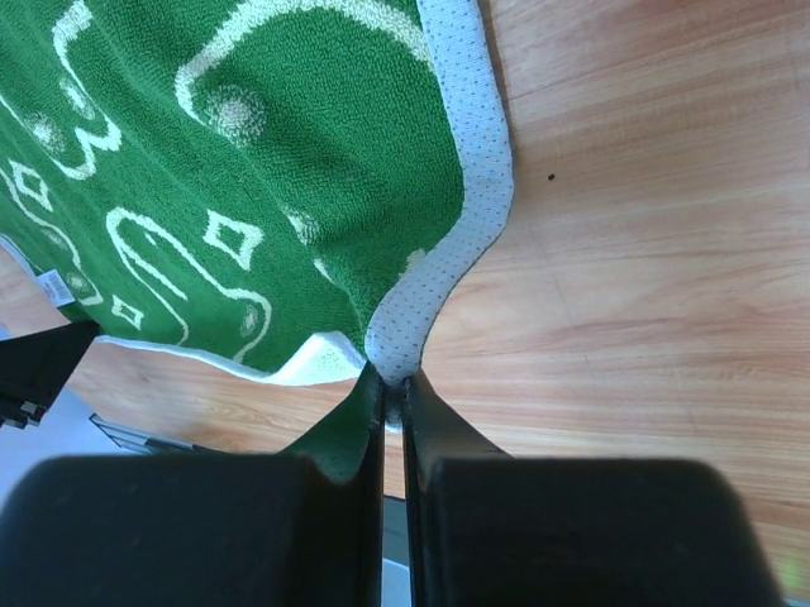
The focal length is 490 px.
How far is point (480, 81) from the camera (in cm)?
13.3
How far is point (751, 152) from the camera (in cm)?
11.5
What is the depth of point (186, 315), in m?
0.33
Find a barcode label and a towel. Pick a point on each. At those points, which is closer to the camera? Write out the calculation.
Barcode label: at (52, 283), depth ≈ 41.3 cm
Towel: at (260, 186), depth ≈ 20.0 cm
Comparison: 20.0 < 41.3
Closer: towel
